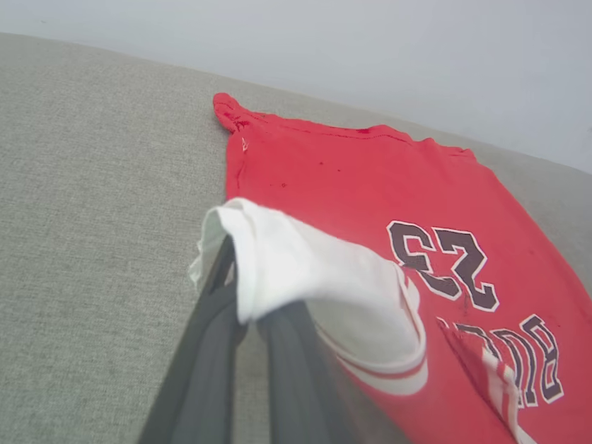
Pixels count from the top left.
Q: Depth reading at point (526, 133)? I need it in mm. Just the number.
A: 772
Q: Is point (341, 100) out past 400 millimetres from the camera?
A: yes
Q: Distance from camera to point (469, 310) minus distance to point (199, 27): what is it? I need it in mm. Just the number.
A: -300
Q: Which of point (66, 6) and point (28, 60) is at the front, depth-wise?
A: point (28, 60)
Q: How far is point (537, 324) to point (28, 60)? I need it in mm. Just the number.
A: 549
